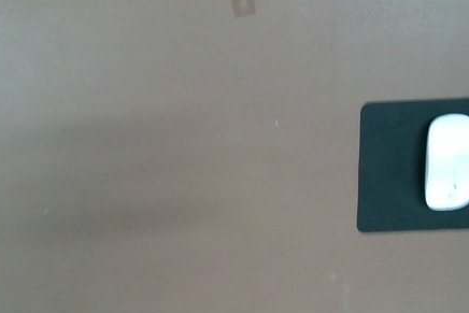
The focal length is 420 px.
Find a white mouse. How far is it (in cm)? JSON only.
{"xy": [455, 145], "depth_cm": 46.5}
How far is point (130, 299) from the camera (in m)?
0.559
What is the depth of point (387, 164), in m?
0.491
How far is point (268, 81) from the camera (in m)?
0.466
